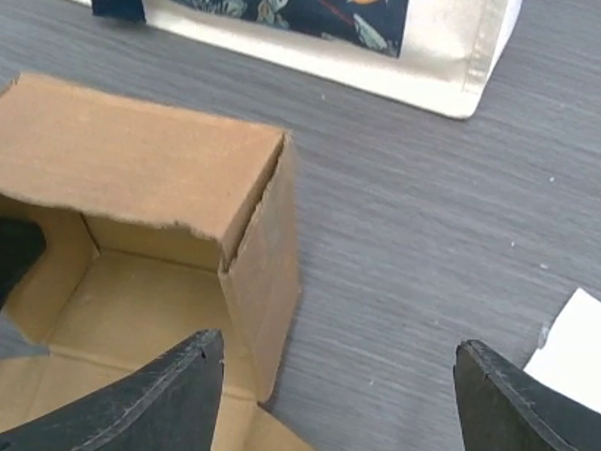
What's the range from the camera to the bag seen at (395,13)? The camera is 32.8 cm from the bag.
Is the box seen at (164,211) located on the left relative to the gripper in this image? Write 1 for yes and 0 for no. 1
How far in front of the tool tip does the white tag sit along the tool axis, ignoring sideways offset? Looks like 8.0 cm.
